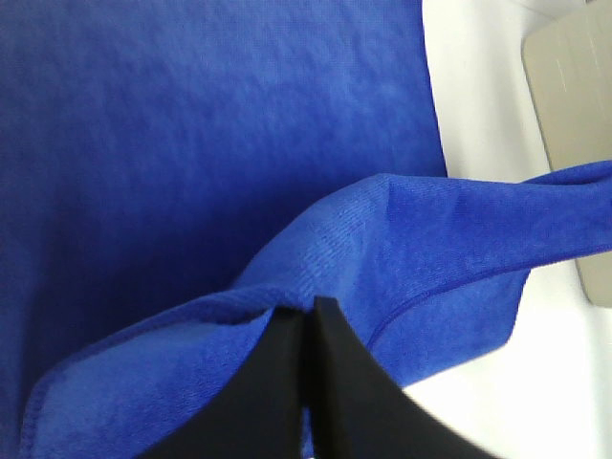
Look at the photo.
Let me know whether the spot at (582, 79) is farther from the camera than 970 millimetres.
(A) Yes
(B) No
B
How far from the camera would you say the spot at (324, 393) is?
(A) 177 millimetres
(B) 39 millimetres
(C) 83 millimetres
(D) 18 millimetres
C
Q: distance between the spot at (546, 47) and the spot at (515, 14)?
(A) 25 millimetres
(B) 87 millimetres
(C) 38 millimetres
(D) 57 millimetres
D
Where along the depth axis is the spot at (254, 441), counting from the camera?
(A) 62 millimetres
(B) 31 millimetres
A
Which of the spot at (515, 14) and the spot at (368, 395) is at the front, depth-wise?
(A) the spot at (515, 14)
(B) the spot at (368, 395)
B
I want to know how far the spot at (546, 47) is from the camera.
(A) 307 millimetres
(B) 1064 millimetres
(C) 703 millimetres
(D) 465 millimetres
D
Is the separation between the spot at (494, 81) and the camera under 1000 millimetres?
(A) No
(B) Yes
B
